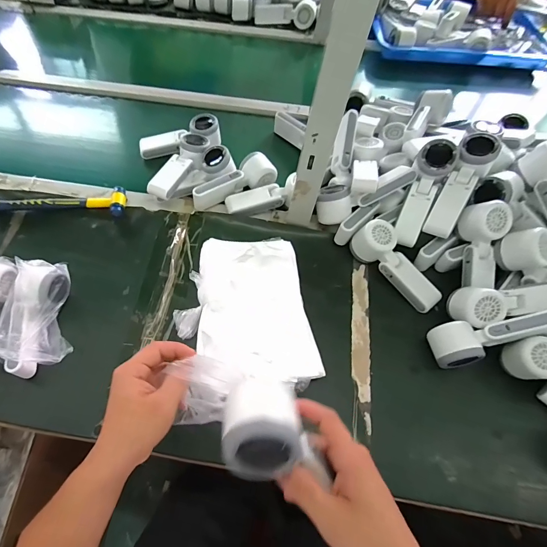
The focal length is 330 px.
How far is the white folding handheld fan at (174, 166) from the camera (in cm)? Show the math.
Opposite edges: (204, 136), (159, 199)
Physical size: about 14.8 cm
Apparent size = sqrt((204 - 159)^2 + (199 - 136)^2) = 77 px
Distance = focal length * physical size / apparent size = 330 * 14.8 / 77 = 63.4 cm
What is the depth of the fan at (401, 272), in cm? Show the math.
Opposite edges: (359, 229), (440, 299)
Physical size: about 17.4 cm
Apparent size = sqrt((440 - 359)^2 + (299 - 229)^2) = 107 px
Distance = focal length * physical size / apparent size = 330 * 17.4 / 107 = 53.7 cm
